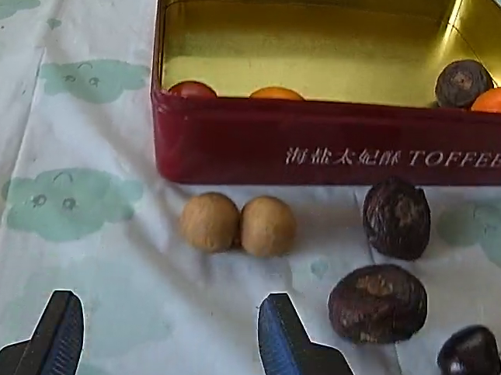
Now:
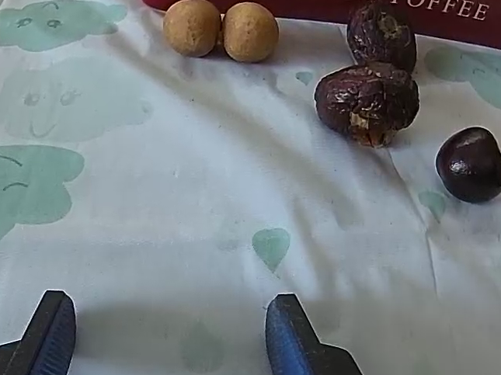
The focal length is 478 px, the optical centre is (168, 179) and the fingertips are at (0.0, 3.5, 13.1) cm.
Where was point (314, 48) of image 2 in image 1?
[329, 228]
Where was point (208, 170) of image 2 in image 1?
out of view
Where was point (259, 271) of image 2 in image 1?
out of view
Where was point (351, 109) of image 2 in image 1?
[361, 331]
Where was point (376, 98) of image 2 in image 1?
[386, 323]
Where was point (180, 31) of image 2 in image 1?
[198, 236]
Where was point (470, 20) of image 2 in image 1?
[486, 169]
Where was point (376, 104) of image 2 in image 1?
[385, 328]
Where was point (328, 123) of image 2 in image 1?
[339, 331]
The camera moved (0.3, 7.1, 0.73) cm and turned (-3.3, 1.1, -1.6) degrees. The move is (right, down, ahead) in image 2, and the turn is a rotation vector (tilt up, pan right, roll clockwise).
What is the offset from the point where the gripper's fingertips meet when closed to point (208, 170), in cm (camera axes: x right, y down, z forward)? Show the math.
Same point in image 1: out of view, so can't triangulate
Estimated depth ≈ 15.8 cm
Right of the camera = (x - centre x) × depth / focal length = (208 - 168) × 15.8 / 478 = 1.3 cm
Down from the camera = (y - centre y) × depth / focal length = (170 - 179) × 15.8 / 478 = -0.3 cm
Offset = (right, down, depth) - fingertips = (1.3, -0.3, 15.8) - (0.0, 3.5, 13.1) = (1.3, -3.8, 2.7) cm
If I closed now, would that point be between the fingertips? no
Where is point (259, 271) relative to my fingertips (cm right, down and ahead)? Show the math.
Same point in image 1: out of view, so can't triangulate
Estimated depth ≈ 13.5 cm
Right of the camera = (x - centre x) × depth / focal length = (259 - 168) × 13.5 / 478 = 2.6 cm
Down from the camera = (y - centre y) × depth / focal length = (271 - 179) × 13.5 / 478 = 2.6 cm
Offset = (right, down, depth) - fingertips = (2.6, 2.6, 13.5) - (0.0, 3.5, 13.1) = (2.6, -0.9, 0.4) cm
If I closed now, would that point be between the fingertips? maybe
